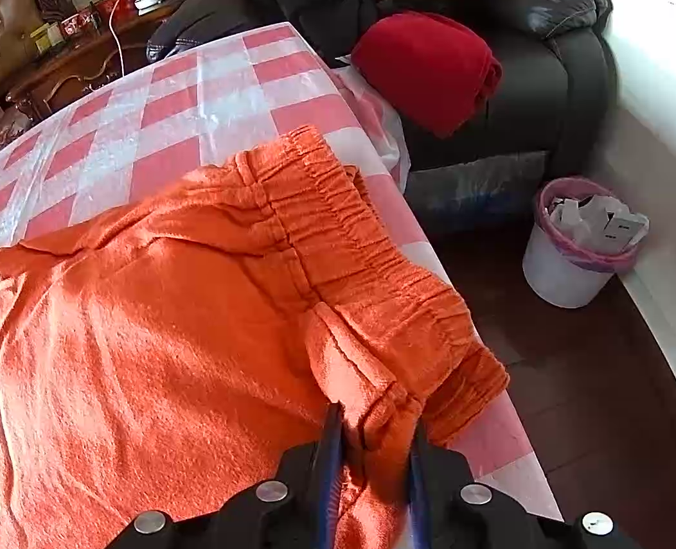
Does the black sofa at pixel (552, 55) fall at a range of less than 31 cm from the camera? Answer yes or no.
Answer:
no
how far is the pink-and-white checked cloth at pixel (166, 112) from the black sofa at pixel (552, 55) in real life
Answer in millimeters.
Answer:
roughly 668 mm
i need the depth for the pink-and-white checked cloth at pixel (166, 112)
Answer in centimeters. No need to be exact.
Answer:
roughly 32 cm
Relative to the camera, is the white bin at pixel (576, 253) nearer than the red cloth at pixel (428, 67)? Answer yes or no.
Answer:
no
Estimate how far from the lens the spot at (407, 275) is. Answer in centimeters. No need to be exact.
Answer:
roughly 13 cm
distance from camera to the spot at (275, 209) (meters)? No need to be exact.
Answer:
roughly 0.16 m
